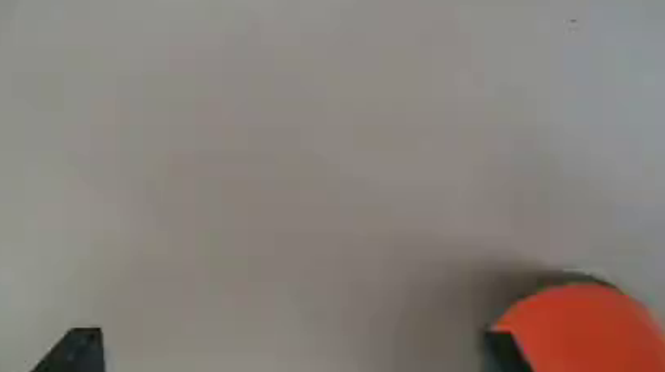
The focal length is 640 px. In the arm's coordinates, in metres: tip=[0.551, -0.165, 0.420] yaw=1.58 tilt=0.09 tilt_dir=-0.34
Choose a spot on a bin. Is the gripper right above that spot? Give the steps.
Bin: at (611, 366)
Spot straight below the gripper: (343, 89)
Gap right in the picture: about 0.203 m
Gap up in the picture: about -0.190 m
Picture right, in the arm's axes = (cos(yaw), sin(yaw)) = (cos(1.58), sin(1.58)) = (-0.009, 1.000)
Picture up, in the arm's axes = (-sin(yaw), cos(yaw)) = (-1.000, -0.009)
Move = gap right * picture right + gap up * picture up = 0.203 * (-0.009, 1.000) + (-0.190) * (-1.000, -0.009) = (0.188, 0.205) m
Target = tip + move = (0.551, -0.165) + (0.188, 0.205) = (0.739, 0.040) m
Length of the move = sqrt(0.188^2 + 0.205^2) = 0.278 m
Lined up (within 0.02 m)? 0.278 >= 0.02, so no
